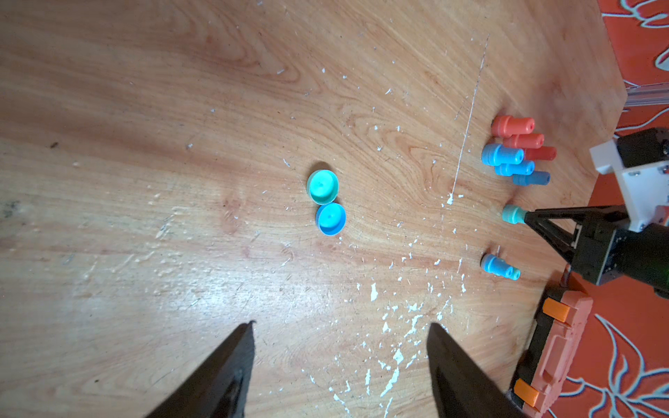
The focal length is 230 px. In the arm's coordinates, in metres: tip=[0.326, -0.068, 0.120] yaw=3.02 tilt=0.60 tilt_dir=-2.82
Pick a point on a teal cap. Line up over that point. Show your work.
Teal cap: at (323, 186)
Where the gripper would land: (268, 245)
Error right in the picture ≈ 0.046 m
Error up in the picture ≈ 0.040 m
Picture right, in the arm's axes = (cos(yaw), sin(yaw)) = (cos(3.02), sin(3.02)) = (-0.993, 0.121)
Picture up, in the arm's axes = (-sin(yaw), cos(yaw)) = (-0.121, -0.993)
Move = error right · picture right + error up · picture up = 0.046 · (-0.993, 0.121) + 0.040 · (-0.121, -0.993) = (-0.051, -0.034) m
New position = tip + move = (0.326, -0.068) + (-0.051, -0.034) = (0.275, -0.102) m
Length of the move = √((-0.051)² + (-0.034)²) = 0.061 m
Lined up before the move (within 0.02 m)? 0.061 ≥ 0.02, so no
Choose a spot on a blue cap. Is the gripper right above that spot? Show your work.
Blue cap: at (330, 219)
Where the gripper would land: (268, 245)
Error right in the picture ≈ 0.053 m
Error up in the picture ≈ 0.012 m
Picture right, in the arm's axes = (cos(yaw), sin(yaw)) = (cos(3.02), sin(3.02)) = (-0.993, 0.121)
Picture up, in the arm's axes = (-sin(yaw), cos(yaw)) = (-0.121, -0.993)
Move = error right · picture right + error up · picture up = 0.053 · (-0.993, 0.121) + 0.012 · (-0.121, -0.993) = (-0.054, -0.006) m
New position = tip + move = (0.326, -0.068) + (-0.054, -0.006) = (0.272, -0.074) m
Length of the move = √((-0.054)² + (-0.006)²) = 0.054 m
Lined up (within 0.02 m)? 0.054 ≥ 0.02, so no
